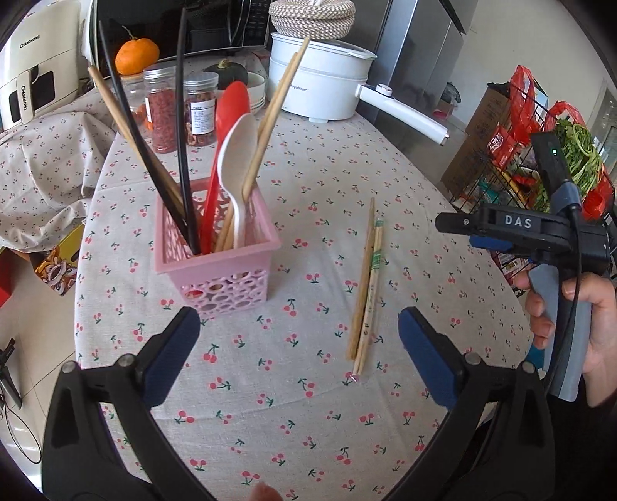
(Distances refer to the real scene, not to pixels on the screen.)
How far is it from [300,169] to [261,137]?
20.8 centimetres

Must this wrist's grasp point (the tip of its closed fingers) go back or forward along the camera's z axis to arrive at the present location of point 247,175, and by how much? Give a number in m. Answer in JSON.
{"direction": "forward", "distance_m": 0.024}

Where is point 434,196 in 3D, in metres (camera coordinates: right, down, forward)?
(0.250, -0.084, 0.380)

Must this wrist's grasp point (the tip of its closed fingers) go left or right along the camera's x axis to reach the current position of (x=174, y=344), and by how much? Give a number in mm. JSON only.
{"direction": "left", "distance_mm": 49}

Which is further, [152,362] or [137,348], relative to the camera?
[137,348]

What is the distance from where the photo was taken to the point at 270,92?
44.2cm

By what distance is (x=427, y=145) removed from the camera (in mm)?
1292

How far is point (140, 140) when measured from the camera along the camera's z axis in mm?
114

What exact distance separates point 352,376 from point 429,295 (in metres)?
0.140

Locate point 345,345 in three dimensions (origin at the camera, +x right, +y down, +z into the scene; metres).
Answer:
(0.044, 0.096, 0.204)

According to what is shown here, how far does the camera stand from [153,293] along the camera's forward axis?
0.652 ft

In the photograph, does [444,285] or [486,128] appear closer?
[444,285]

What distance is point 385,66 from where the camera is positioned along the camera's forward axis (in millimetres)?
472

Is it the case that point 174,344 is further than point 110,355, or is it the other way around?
point 110,355

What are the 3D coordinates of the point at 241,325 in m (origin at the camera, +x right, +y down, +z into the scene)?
(-0.050, 0.074, 0.200)

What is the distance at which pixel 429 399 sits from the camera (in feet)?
0.559

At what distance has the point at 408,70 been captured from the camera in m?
0.511

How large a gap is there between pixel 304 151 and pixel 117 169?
1.035ft

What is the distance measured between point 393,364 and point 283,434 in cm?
12.3

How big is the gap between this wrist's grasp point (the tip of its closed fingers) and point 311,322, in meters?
0.093

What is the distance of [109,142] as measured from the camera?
0.376 meters

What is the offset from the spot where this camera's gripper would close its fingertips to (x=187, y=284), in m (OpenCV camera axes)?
(-0.072, -0.007, 0.012)

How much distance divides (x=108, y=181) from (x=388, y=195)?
440mm

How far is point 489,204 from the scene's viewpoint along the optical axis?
121mm

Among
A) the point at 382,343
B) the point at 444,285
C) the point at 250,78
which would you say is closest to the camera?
the point at 382,343

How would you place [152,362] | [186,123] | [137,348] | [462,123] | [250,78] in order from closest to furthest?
[152,362] → [137,348] → [186,123] → [250,78] → [462,123]

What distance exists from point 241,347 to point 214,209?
119mm
